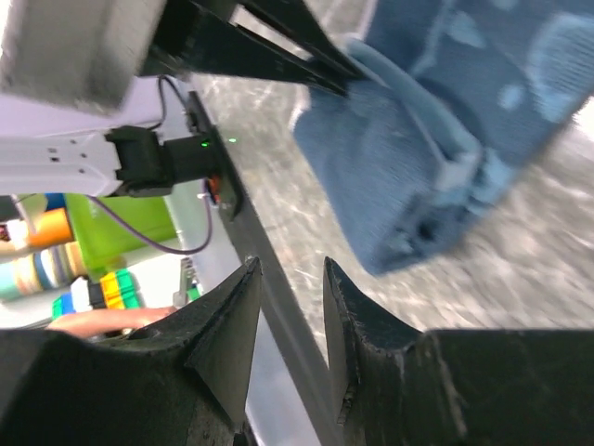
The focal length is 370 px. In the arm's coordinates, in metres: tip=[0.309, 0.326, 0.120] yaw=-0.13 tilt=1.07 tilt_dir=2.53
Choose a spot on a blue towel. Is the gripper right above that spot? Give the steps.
Blue towel: pixel (473, 83)
Where the gripper would land: (390, 233)
Gap right in the picture: about 0.001 m
Gap up in the picture: about 0.066 m
Picture right, in the arm's axes = (cos(yaw), sin(yaw)) = (cos(-0.13), sin(-0.13)) = (0.992, -0.130)
Picture up, in the arm's axes = (-sin(yaw), cos(yaw)) = (0.130, 0.992)
Move = gap right * picture right + gap up * picture up = 0.001 * (0.992, -0.130) + 0.066 * (0.130, 0.992) = (0.010, 0.065) m
New position = tip + move = (0.309, 0.326) + (0.010, 0.065) = (0.319, 0.391) m
Length of the move = sqrt(0.010^2 + 0.065^2) = 0.066 m
Lined up (within 0.02 m)? 0.066 >= 0.02, so no
